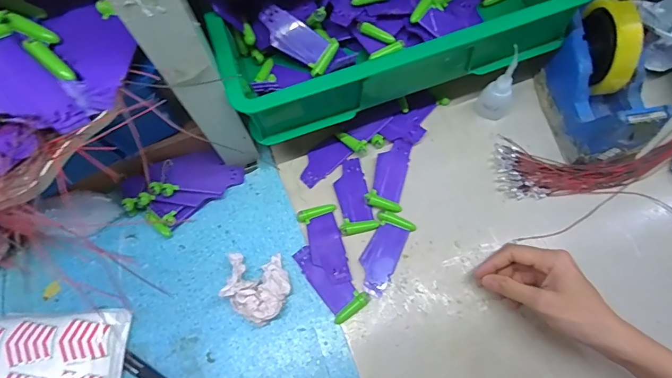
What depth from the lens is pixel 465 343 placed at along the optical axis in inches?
16.13

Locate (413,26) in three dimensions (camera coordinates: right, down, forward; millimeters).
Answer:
(85, -178, 448)

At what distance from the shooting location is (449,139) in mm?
494

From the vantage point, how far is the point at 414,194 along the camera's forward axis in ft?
1.55

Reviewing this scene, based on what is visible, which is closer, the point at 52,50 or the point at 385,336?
the point at 52,50

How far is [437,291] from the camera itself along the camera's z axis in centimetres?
43.3

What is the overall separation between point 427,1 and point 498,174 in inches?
8.18

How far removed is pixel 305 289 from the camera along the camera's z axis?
1.448 ft

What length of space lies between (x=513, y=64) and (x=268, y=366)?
400 millimetres

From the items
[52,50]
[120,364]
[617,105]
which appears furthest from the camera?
[617,105]

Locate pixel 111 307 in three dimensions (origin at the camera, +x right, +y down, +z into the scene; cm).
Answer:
(-24.0, 12.6, 43.6)

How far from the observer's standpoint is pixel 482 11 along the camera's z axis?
1.576ft

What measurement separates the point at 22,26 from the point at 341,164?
0.32m

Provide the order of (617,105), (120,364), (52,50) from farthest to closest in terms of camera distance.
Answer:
1. (617,105)
2. (120,364)
3. (52,50)

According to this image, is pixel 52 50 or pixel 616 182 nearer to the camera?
pixel 52 50

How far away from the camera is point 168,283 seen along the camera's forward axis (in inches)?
17.90

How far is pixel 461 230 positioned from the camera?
457 mm

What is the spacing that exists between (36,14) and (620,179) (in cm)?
58.2

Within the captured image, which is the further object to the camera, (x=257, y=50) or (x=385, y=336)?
(x=257, y=50)

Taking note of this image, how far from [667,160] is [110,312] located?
62.7 cm

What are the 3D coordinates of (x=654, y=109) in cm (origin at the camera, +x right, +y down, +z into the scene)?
(30.4, -7.6, 38.9)

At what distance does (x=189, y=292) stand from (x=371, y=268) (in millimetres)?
201

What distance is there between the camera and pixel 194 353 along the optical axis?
42.5cm
